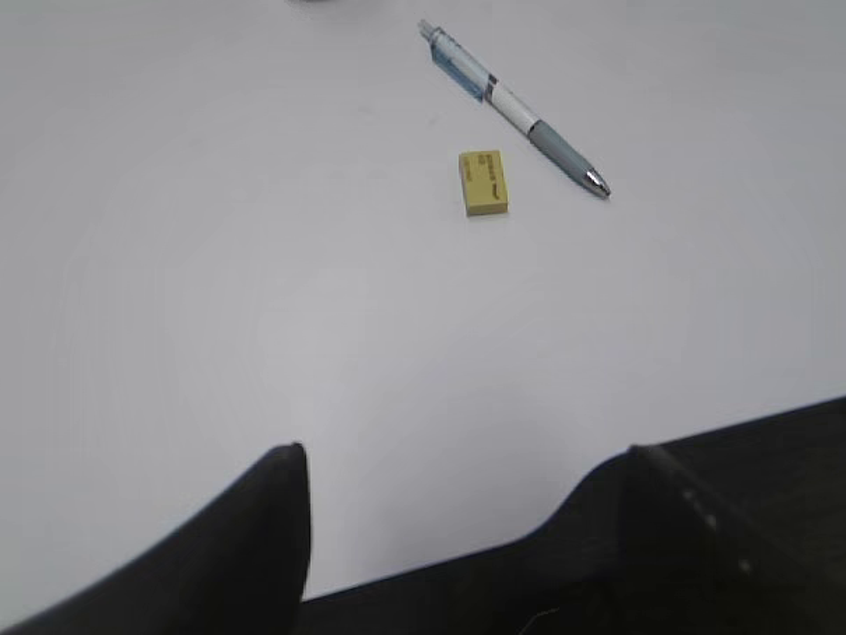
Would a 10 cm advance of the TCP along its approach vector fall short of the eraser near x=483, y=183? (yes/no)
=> Yes.
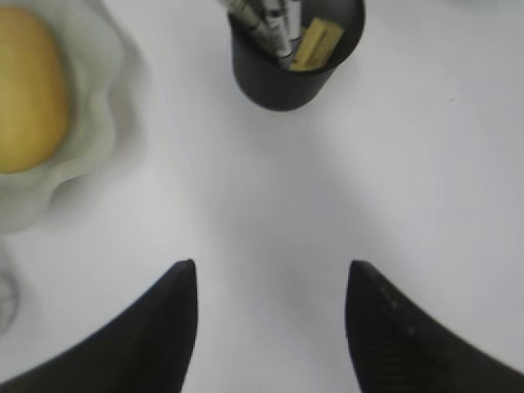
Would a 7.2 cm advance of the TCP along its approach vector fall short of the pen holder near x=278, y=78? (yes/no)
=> Yes.
